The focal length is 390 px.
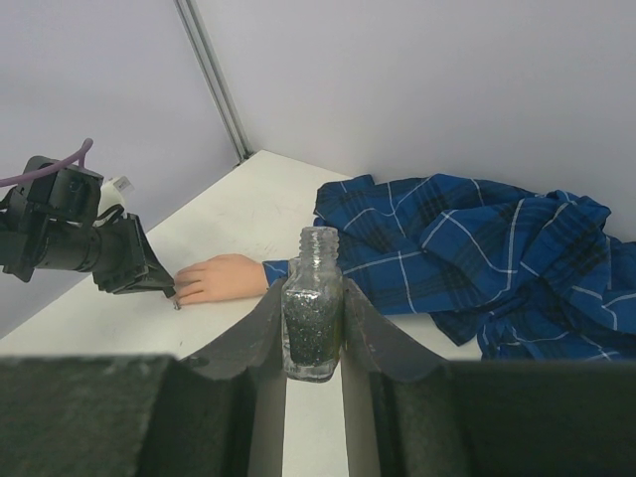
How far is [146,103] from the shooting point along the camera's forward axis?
2.480 feet

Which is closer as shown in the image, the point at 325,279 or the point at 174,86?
the point at 325,279

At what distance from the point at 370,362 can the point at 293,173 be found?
756mm

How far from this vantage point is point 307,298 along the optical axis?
0.352 feet

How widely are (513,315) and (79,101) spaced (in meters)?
0.76

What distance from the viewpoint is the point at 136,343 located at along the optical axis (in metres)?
0.57

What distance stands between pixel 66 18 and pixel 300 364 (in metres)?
0.76

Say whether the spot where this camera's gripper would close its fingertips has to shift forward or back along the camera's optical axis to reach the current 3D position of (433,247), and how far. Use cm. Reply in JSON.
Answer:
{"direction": "forward", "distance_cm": 30.5}

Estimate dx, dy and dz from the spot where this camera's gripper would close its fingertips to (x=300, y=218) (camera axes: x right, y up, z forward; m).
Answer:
(-0.032, 0.063, 0.549)

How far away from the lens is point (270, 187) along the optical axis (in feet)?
2.60

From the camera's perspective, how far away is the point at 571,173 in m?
0.46

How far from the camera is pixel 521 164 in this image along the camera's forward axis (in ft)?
1.62

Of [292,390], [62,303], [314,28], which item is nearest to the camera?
[292,390]

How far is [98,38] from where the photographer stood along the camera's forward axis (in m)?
0.66

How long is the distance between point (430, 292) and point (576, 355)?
0.538 ft

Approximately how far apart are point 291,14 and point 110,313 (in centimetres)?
55.5

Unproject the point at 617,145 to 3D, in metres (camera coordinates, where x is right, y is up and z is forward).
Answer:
(0.318, 0.104, 0.409)

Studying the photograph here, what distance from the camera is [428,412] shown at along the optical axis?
1.41 inches

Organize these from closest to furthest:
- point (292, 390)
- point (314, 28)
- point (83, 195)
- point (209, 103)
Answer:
point (83, 195) < point (292, 390) < point (314, 28) < point (209, 103)

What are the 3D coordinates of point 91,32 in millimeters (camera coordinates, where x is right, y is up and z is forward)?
(-384, 357, 649)

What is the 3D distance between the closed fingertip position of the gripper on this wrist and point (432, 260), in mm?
362

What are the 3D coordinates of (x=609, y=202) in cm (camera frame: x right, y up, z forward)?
(34.1, 4.8, 45.1)

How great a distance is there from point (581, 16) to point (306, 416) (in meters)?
0.49

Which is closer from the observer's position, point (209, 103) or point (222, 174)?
point (209, 103)

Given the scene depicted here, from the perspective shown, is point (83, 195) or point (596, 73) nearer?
point (596, 73)

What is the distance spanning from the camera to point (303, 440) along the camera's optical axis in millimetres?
423

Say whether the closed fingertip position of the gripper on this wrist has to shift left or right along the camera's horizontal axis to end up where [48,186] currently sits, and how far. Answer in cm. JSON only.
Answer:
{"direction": "left", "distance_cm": 28.0}
